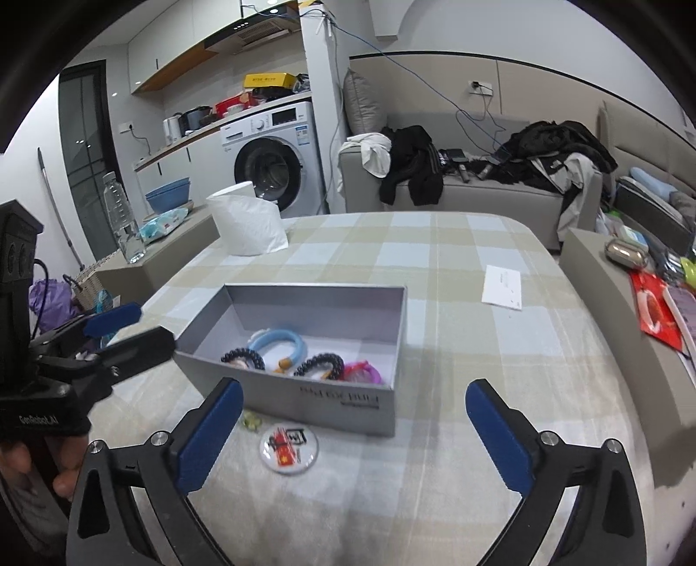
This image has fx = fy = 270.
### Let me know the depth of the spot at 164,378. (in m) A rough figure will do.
0.23 meters.

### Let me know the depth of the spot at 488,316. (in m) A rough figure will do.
0.26 meters.

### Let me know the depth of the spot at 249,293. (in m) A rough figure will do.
0.25 meters.

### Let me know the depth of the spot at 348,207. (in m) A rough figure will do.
1.24 meters.

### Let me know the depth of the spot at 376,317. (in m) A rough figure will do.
0.23 meters.

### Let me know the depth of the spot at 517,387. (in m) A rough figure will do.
0.18 meters.

